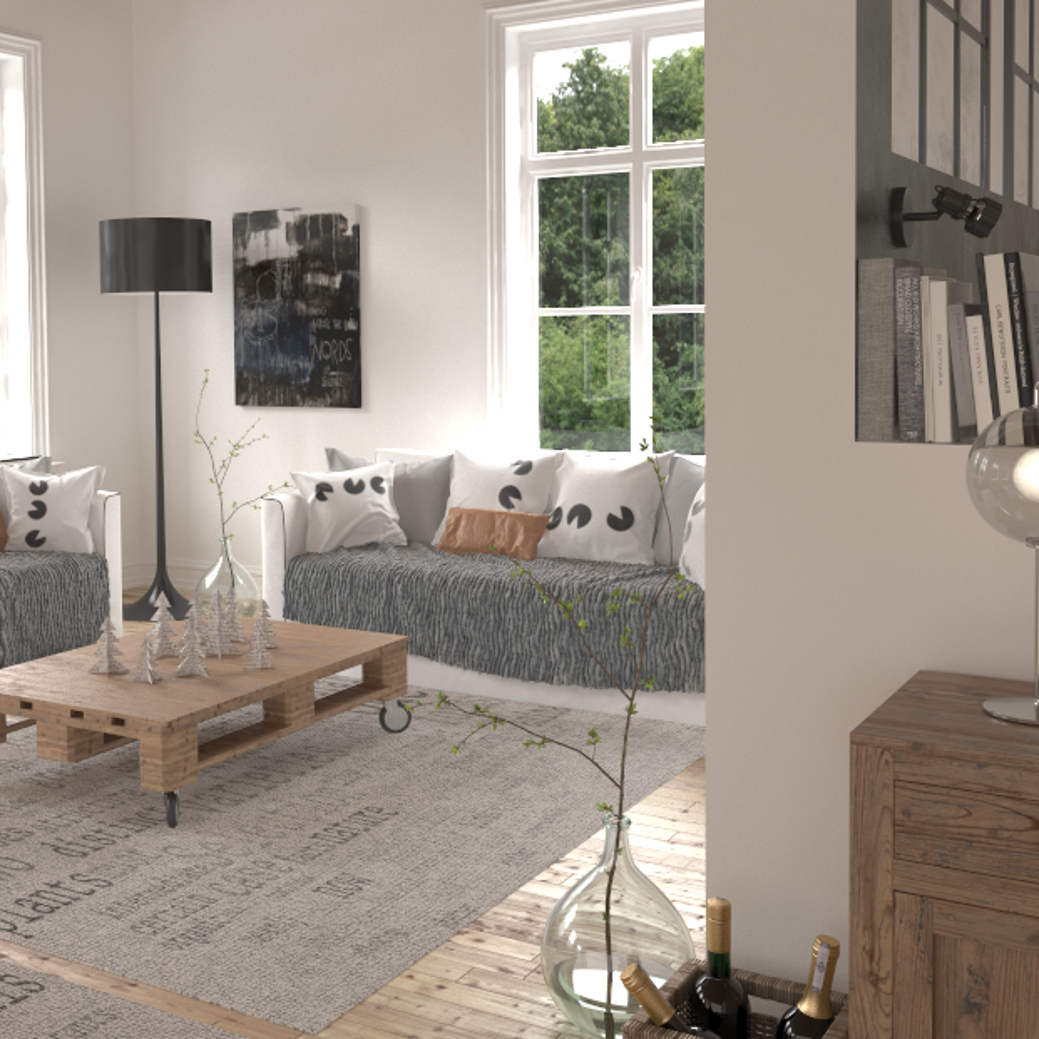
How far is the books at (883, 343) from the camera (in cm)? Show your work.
Opposite edges: (889, 257), (889, 441)
True size ≈ 28.4 cm
Size in the image = 441 - 257 = 184 px
Focal length ≈ 1480 px
Depth = focal length × true size / size in the image = 1480 × 28.4 / 184 = 228.4 cm
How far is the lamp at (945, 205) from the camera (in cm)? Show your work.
Opposite edges: (889, 217), (1001, 213)
True size ≈ 18.0 cm
Size in the image = √((1001 - 889)² + (217 - 213)²) = 112 px
Depth = focal length × true size / size in the image = 1480 × 18.0 / 112 = 237.9 cm
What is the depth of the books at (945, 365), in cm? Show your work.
Opposite edges: (949, 280), (948, 442)
True size ≈ 24.5 cm
Size in the image = √((949 - 948)² + (442 - 280)²) = 162 px
Depth = focal length × true size / size in the image = 1480 × 24.5 / 162 = 223.8 cm
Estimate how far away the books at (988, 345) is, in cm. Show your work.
Opposite edges: (978, 252), (995, 418)
True size ≈ 24.8 cm
Size in the image = √((995 - 978)² + (418 - 252)²) = 167 px
Depth = focal length × true size / size in the image = 1480 × 24.8 / 167 = 219.8 cm
